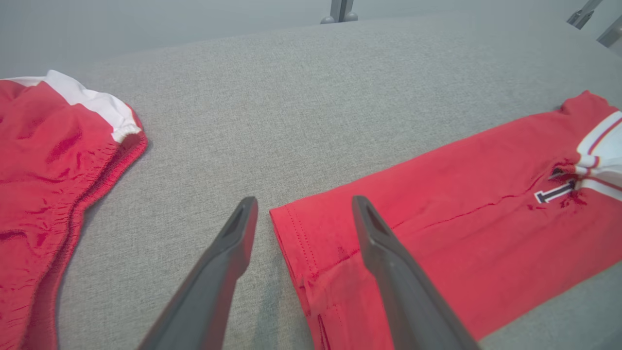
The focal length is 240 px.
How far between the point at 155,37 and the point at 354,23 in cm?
45.6

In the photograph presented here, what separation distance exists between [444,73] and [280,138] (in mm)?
227

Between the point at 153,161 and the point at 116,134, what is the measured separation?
34mm

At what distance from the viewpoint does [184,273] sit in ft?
0.556

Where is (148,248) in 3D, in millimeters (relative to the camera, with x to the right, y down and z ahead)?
(-122, 47, 176)

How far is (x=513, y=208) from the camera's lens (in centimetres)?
19.4

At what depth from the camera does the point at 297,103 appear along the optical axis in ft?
0.826

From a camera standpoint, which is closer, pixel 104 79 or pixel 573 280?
pixel 573 280

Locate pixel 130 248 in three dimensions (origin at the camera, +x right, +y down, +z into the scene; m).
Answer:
(-0.135, 0.047, 0.176)

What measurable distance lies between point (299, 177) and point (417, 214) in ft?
0.331

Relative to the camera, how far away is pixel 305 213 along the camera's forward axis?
17.8cm

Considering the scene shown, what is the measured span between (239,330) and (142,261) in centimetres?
8.8

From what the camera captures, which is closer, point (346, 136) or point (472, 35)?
point (346, 136)

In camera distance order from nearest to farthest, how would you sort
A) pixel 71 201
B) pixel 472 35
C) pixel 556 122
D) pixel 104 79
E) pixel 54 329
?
pixel 54 329
pixel 71 201
pixel 556 122
pixel 104 79
pixel 472 35

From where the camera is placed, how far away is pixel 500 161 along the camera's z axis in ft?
0.710

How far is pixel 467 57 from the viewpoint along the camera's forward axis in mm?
316

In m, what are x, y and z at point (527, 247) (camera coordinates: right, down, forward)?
(0.176, 0.050, 0.186)

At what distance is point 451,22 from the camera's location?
38.4 centimetres

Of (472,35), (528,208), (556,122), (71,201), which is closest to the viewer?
(71,201)

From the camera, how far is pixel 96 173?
0.187 meters

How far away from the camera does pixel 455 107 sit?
26.2 cm

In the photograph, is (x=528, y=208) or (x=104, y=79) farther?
(x=104, y=79)

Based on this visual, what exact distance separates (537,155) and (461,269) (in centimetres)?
14.8
